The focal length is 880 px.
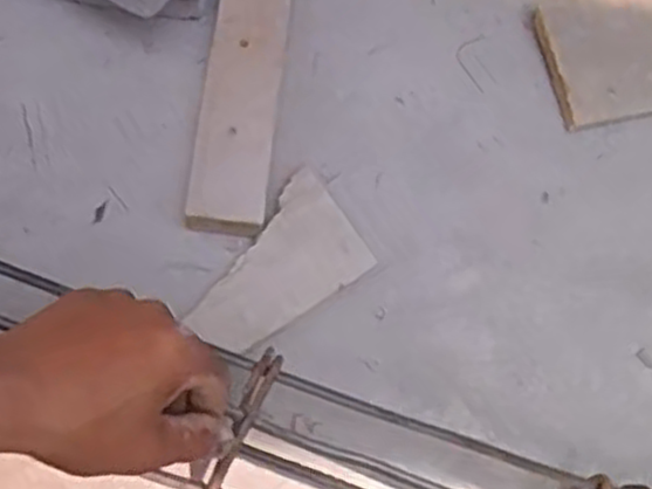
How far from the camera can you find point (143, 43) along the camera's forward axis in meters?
0.705

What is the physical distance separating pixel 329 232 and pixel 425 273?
7.7cm

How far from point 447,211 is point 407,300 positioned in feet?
0.251

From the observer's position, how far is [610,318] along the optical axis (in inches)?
26.33

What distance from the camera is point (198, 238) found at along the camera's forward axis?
649 millimetres

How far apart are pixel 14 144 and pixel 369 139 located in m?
0.276

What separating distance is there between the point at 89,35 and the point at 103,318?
0.353m

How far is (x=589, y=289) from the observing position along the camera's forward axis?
0.673m

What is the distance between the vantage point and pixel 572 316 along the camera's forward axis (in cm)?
66.6

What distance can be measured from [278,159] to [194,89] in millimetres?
89

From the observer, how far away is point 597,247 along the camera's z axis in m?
0.684

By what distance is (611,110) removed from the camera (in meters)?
0.710

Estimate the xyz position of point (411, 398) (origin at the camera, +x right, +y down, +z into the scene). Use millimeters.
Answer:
(60, 108, 642)

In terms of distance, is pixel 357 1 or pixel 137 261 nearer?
pixel 137 261

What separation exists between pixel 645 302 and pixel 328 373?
0.806 feet

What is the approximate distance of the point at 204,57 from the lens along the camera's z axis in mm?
683

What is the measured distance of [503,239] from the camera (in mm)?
673

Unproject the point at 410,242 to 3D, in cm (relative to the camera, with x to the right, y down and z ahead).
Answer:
(6.3, -0.2, 66.3)

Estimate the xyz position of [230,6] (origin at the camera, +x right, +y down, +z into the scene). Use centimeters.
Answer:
(-7.5, -18.7, 67.2)
